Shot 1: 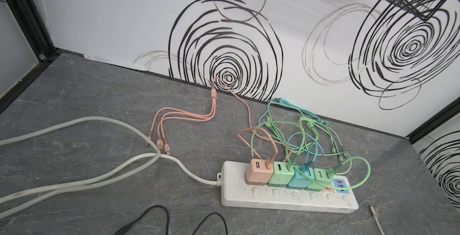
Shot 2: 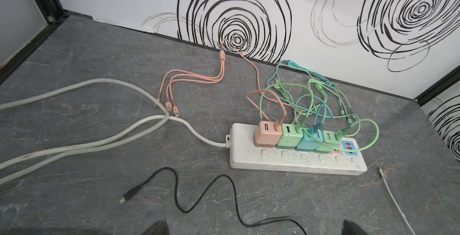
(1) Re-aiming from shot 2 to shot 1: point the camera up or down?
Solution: up
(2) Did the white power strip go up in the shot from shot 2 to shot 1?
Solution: no
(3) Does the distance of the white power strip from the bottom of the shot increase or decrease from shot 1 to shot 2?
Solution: increase
